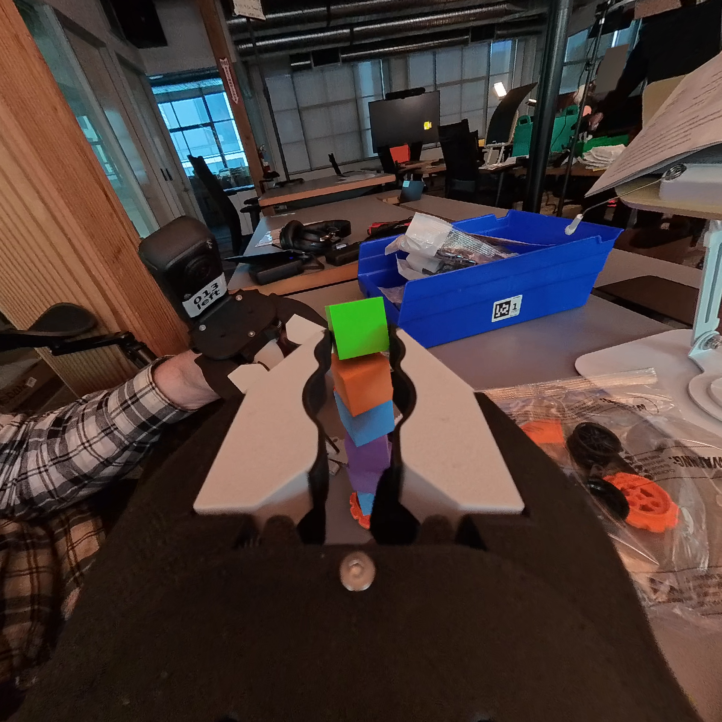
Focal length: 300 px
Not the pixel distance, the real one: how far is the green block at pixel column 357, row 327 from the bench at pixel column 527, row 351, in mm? Around 305 mm
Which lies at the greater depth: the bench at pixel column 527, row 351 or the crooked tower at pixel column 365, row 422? The bench
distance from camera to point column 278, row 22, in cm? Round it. Around 428 cm
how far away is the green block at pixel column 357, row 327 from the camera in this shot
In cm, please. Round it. Around 14 cm
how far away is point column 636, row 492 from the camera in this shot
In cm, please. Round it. Around 20 cm
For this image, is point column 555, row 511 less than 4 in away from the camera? Yes
